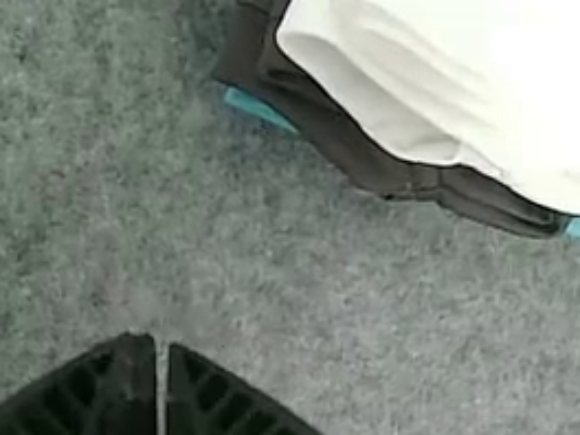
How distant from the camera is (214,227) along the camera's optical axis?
26.7 centimetres

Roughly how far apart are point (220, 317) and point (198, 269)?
1.5cm

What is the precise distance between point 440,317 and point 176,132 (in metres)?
0.099

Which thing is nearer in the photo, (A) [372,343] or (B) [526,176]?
(B) [526,176]

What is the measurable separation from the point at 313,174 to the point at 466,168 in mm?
48

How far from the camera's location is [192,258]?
0.870 ft

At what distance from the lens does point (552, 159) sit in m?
0.232

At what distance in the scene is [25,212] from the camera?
0.246 metres

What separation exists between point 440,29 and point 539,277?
12.4 cm

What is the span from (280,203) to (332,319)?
0.125ft

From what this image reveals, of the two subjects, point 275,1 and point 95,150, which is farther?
point 95,150

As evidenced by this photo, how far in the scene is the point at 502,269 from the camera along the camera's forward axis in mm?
305

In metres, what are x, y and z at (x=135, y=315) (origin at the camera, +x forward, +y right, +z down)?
(0.261, -0.041, 0.026)

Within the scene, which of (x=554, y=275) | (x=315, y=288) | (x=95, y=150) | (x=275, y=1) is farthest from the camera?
(x=554, y=275)

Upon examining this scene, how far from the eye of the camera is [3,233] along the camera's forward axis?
9.64 inches

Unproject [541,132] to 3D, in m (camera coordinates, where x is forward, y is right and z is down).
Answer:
(0.226, 0.056, -0.019)

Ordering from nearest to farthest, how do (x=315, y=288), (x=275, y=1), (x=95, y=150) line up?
(x=275, y=1) → (x=95, y=150) → (x=315, y=288)

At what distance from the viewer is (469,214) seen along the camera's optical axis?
0.848 ft

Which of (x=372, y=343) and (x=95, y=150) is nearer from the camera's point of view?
(x=95, y=150)

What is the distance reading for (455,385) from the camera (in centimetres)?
30.4

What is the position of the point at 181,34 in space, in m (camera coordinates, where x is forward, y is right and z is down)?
(0.256, -0.028, -0.048)

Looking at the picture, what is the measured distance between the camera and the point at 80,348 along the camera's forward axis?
10.10 inches

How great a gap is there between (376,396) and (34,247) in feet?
0.364
